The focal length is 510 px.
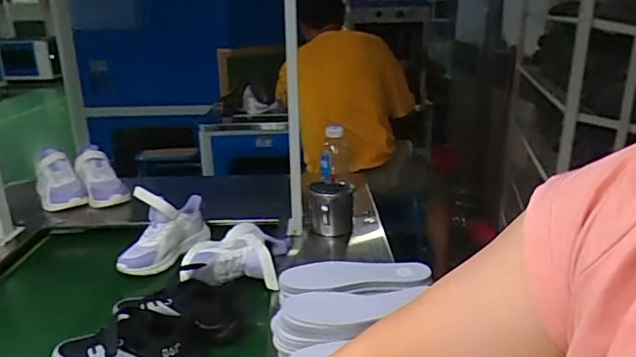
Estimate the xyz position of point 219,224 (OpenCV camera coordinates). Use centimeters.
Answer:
(-24.5, 11.4, 128.5)

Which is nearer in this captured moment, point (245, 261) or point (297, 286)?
point (297, 286)

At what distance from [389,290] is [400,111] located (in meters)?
1.472

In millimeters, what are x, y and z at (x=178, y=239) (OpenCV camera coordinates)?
(-305, 134, 1130)

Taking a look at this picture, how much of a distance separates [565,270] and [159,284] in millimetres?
974

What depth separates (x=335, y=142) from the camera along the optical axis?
1244 millimetres

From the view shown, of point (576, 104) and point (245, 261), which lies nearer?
point (245, 261)

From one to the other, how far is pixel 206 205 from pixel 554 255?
112.2cm

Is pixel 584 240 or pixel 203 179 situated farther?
pixel 203 179

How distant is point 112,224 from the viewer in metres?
1.297

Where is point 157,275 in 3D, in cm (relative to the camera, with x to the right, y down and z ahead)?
(-33.9, 20.5, 108.4)

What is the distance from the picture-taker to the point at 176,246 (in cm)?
112.7

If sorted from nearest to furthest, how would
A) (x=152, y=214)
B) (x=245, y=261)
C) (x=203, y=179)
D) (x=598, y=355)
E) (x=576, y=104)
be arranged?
(x=598, y=355)
(x=245, y=261)
(x=152, y=214)
(x=576, y=104)
(x=203, y=179)

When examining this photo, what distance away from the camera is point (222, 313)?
0.854m

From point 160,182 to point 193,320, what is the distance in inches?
34.66

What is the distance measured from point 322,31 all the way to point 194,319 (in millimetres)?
1840

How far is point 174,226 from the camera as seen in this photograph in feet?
3.724

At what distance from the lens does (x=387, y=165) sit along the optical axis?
2.107 metres

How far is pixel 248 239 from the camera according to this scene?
40.62 inches

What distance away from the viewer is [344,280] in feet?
2.692

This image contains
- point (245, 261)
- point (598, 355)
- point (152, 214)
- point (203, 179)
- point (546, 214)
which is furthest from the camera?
point (203, 179)

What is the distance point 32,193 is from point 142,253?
0.521m

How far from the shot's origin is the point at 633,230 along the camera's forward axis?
0.683ft
